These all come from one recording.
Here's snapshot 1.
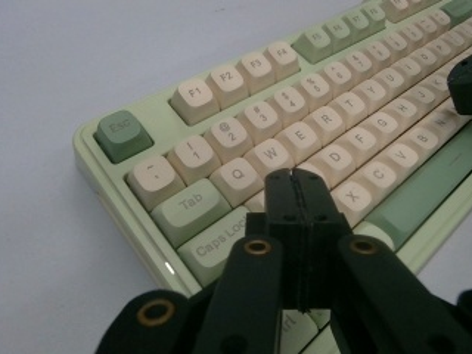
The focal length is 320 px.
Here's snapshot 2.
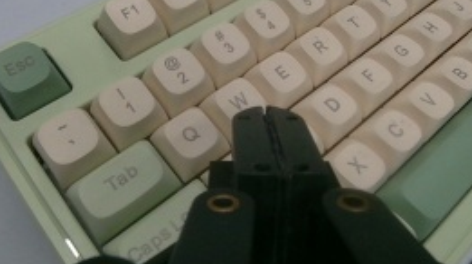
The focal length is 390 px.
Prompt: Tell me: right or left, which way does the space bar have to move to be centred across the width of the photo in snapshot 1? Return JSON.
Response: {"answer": "left"}

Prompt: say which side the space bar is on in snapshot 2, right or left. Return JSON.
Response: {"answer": "right"}

